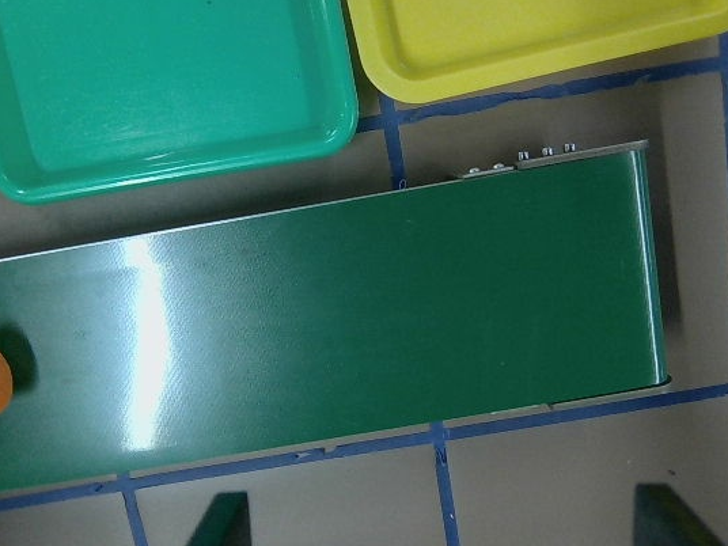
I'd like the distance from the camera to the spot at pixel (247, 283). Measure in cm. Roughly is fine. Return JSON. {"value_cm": 39}
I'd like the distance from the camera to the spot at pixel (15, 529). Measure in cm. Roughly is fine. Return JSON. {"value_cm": 50}
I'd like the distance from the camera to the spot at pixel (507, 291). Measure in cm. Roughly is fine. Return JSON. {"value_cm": 39}
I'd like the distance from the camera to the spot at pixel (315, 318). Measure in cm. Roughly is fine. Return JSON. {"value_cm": 39}
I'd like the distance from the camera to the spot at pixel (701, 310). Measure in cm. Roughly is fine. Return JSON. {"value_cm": 46}
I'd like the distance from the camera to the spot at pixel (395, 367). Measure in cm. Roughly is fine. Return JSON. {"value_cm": 40}
